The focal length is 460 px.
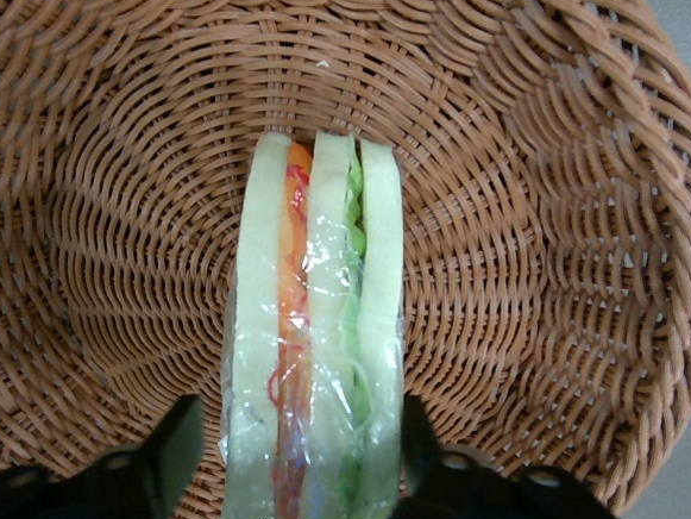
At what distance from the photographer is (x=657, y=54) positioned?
11.7 cm

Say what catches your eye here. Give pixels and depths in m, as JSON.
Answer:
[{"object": "reddish-brown wicker basket", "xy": [108, 211], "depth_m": 0.195}, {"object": "sandwich", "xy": [316, 354], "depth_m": 0.125}]

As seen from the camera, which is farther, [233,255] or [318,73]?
[233,255]

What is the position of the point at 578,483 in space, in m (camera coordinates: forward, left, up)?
(0.102, -0.052, -0.050)

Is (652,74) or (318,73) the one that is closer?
(652,74)

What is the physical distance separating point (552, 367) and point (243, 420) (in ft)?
0.422

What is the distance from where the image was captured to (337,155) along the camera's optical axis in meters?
0.149

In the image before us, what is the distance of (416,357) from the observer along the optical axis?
0.198 m

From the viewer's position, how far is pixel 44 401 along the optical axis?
0.210 m

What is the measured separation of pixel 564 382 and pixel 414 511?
119 millimetres

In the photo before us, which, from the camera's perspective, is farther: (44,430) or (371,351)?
(44,430)

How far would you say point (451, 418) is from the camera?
0.209m

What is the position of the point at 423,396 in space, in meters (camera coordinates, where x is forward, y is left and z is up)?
(0.206, -0.035, -0.061)

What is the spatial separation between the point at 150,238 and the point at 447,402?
5.88 inches

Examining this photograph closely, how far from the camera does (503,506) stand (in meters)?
0.102

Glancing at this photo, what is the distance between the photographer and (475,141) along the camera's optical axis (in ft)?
0.550

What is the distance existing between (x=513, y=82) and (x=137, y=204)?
0.150 m

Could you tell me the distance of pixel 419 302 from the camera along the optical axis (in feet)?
0.621
